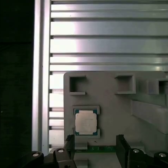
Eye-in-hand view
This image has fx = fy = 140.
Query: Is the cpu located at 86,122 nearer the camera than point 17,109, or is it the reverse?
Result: cpu located at 86,122
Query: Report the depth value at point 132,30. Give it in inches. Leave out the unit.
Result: 11.9
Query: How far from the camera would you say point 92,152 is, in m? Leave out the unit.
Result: 0.264
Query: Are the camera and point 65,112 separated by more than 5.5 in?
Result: Yes
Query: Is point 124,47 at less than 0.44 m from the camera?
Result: Yes
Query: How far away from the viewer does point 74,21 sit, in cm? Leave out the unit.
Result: 31.0
